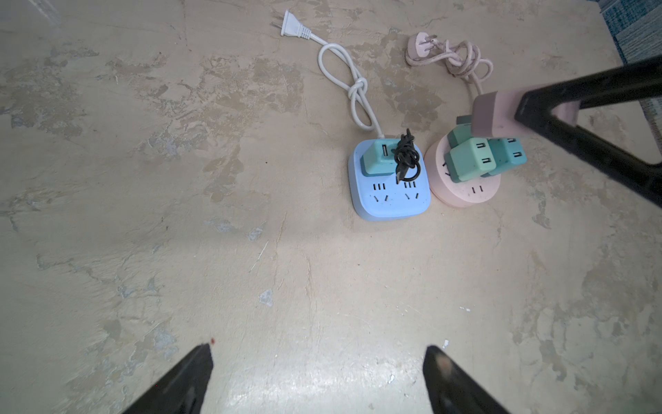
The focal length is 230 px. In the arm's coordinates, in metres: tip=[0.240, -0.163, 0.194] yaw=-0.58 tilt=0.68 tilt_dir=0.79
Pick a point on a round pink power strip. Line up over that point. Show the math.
Round pink power strip: at (467, 193)
Going straight down, the gripper lands at: (290, 279)
Gap right in the image ≈ 0.233 m
Gap up in the image ≈ 0.100 m
Image right, in the arm's axes = (cos(yaw), sin(yaw)) = (cos(-0.58), sin(-0.58)) = (0.836, -0.548)
Image up, in the arm's axes = (-sin(yaw), cos(yaw)) = (0.548, 0.836)
Move = gap right * image right + gap up * image up = 0.233 * (0.836, -0.548) + 0.100 * (0.548, 0.836) = (0.250, -0.044) m
New position = tip + move = (0.240, -0.163) + (0.250, -0.044) = (0.490, -0.207) m
Length of the move = sqrt(0.250^2 + (-0.044)^2) = 0.254 m
Lined up before the move (within 0.02 m)? 0.254 >= 0.02, so no
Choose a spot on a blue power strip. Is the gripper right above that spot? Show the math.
Blue power strip: at (382, 200)
Going straight down, the gripper lands at: (290, 279)
Gap right in the image ≈ 0.111 m
Gap up in the image ≈ 0.087 m
Image right, in the arm's axes = (cos(yaw), sin(yaw)) = (cos(-0.58), sin(-0.58)) = (0.836, -0.548)
Image up, in the arm's axes = (-sin(yaw), cos(yaw)) = (0.548, 0.836)
Move = gap right * image right + gap up * image up = 0.111 * (0.836, -0.548) + 0.087 * (0.548, 0.836) = (0.140, 0.012) m
New position = tip + move = (0.240, -0.163) + (0.140, 0.012) = (0.380, -0.151) m
Length of the move = sqrt(0.140^2 + 0.012^2) = 0.141 m
Lined up (within 0.02 m)? 0.141 >= 0.02, so no
